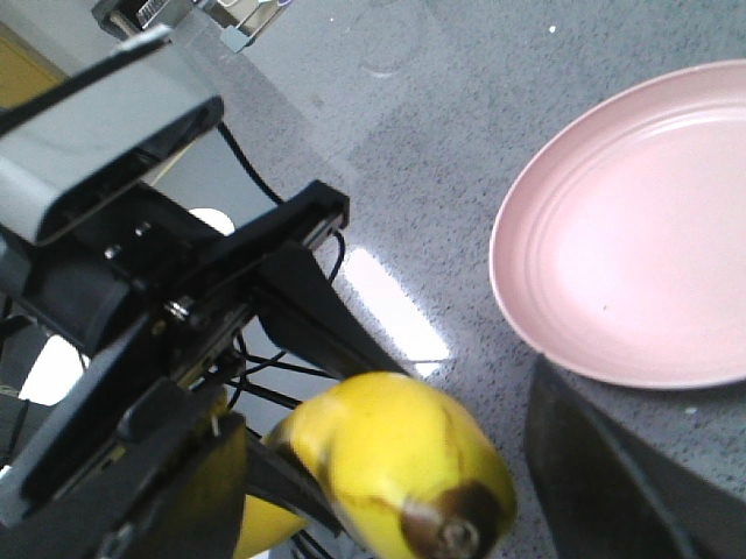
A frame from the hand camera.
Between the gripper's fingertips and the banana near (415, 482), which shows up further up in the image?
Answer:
the gripper's fingertips
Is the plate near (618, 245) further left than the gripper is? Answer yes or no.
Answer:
no
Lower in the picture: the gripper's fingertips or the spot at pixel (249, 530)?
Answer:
the spot at pixel (249, 530)
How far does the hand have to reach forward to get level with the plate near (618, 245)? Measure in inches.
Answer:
8.2 in
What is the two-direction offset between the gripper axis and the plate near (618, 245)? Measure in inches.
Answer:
5.3 in to the right, 1.2 in down
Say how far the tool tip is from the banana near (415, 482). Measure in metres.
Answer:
0.019 m
